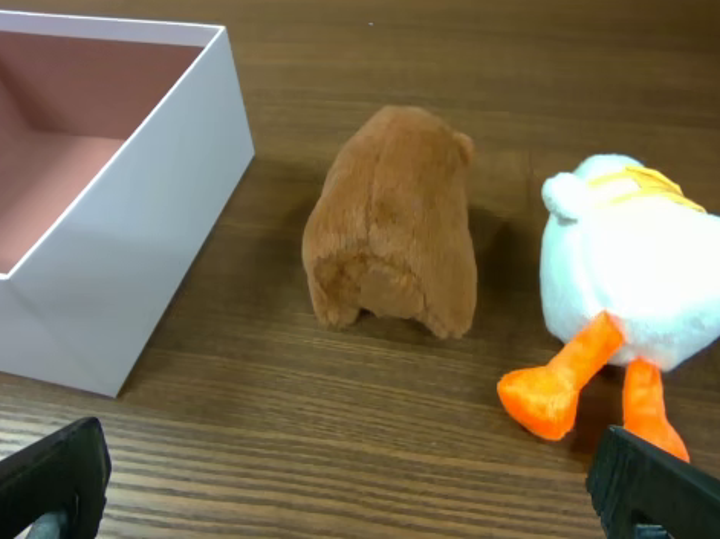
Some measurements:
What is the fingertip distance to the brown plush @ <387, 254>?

About 4.6 inches straight-line.

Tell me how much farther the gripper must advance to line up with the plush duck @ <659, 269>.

Approx. 4.1 inches.

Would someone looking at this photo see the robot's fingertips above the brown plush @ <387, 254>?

No.

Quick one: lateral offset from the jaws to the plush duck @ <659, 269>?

Around 4.6 inches right.

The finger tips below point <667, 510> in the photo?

No.

